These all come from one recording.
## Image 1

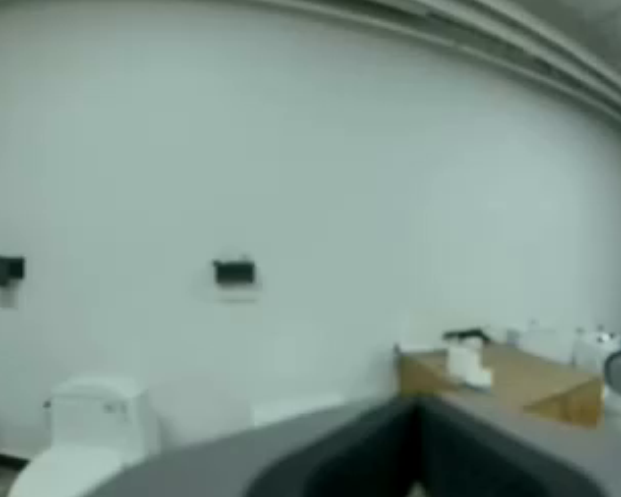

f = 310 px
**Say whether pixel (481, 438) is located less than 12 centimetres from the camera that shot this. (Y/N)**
Y

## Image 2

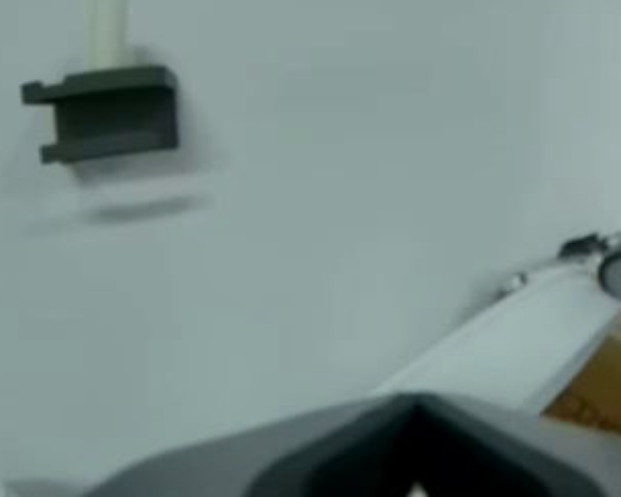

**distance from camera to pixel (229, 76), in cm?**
41

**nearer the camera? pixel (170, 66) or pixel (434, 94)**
pixel (170, 66)

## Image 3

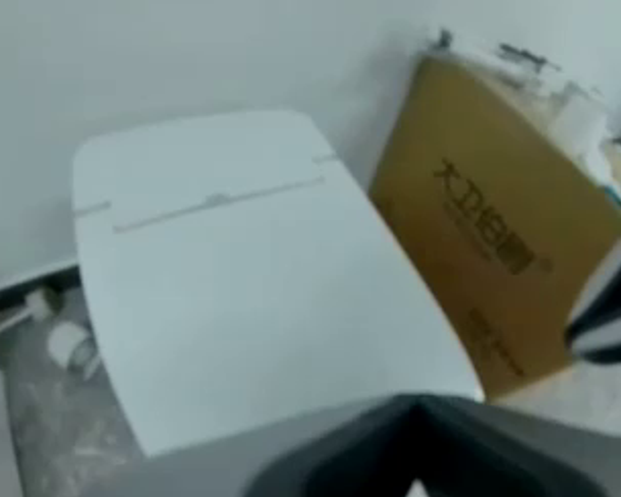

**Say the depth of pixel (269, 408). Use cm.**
30

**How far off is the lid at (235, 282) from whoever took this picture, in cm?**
37

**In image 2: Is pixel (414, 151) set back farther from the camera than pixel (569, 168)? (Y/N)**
N

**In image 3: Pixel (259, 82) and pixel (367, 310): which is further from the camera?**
pixel (259, 82)

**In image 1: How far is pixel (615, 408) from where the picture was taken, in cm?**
113

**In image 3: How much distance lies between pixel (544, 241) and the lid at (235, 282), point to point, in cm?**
56

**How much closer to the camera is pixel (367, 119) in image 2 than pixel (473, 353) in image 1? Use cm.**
63

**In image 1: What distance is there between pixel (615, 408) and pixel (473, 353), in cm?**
127

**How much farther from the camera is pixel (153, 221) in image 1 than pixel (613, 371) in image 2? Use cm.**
97

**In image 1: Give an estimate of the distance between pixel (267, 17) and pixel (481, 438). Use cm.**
193

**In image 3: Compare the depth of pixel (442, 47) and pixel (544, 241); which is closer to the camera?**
pixel (544, 241)

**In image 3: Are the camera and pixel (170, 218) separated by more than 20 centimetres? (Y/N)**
Y

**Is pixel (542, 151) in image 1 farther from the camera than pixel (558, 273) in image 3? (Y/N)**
Y

